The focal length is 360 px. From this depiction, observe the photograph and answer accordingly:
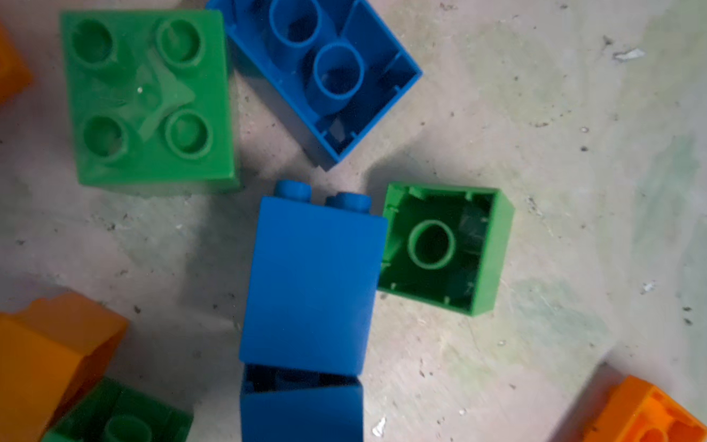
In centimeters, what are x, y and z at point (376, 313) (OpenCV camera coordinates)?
(0.7, 3.0, 12.2)

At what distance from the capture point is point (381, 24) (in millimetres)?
96

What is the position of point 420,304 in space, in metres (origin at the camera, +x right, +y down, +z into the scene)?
(0.022, 0.028, 0.126)

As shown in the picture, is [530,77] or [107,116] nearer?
[107,116]

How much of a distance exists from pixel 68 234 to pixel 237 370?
0.209ft

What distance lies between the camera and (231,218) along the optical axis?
0.109 m

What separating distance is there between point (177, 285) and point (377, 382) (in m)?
0.074

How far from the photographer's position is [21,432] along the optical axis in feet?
0.233

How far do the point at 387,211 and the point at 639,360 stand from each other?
12.0 centimetres

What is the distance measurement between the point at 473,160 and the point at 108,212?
0.386 feet

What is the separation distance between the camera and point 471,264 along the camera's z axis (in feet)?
0.345

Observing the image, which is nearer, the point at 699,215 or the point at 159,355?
the point at 159,355

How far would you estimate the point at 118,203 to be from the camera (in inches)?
3.94

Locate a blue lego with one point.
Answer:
(301,440)

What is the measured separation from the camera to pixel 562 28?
137 millimetres

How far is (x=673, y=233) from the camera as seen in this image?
0.499 feet

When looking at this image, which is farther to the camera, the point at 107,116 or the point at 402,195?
the point at 402,195

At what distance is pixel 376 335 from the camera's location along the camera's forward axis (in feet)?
0.401
